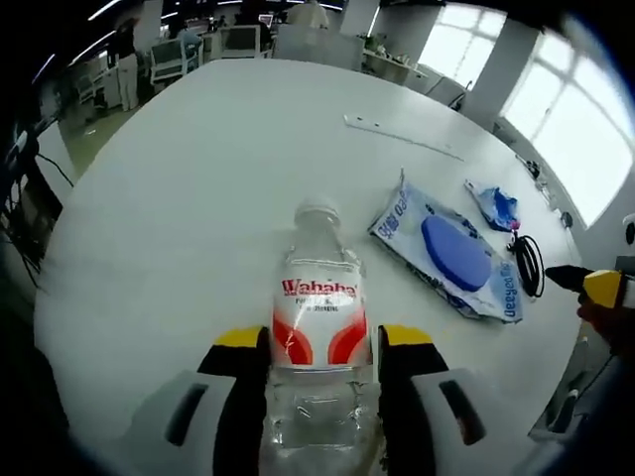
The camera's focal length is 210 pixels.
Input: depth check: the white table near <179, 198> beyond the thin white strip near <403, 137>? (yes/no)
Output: no
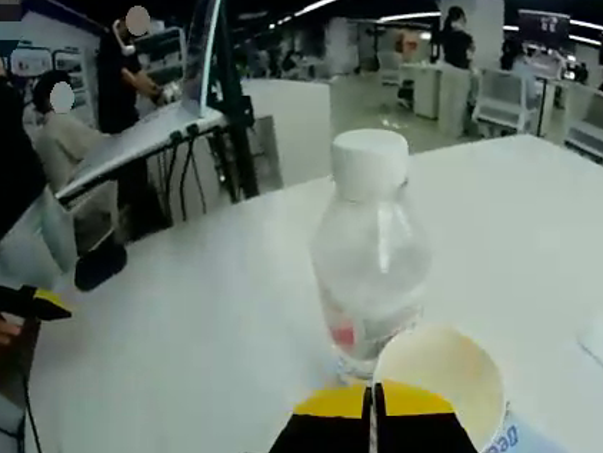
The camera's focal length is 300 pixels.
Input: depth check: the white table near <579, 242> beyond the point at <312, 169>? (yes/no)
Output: no
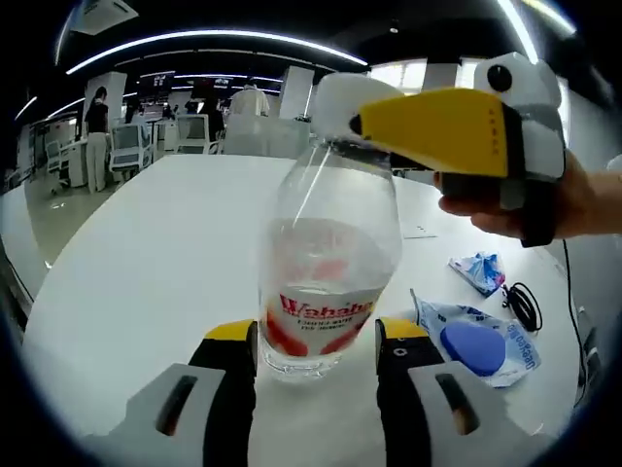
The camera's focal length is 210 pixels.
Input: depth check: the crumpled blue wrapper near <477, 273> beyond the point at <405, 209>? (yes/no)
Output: no
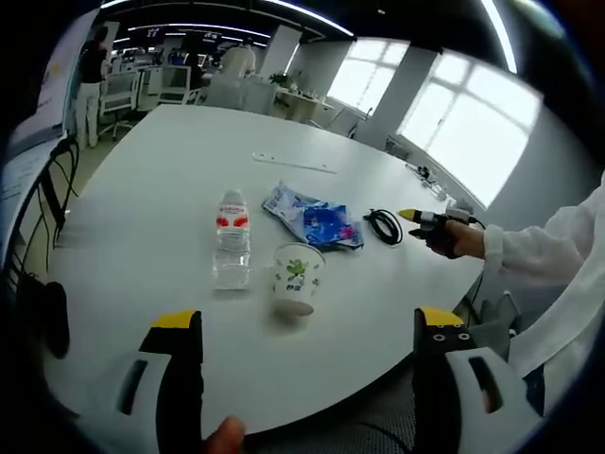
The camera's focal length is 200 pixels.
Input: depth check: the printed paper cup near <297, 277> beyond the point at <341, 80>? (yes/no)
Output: no
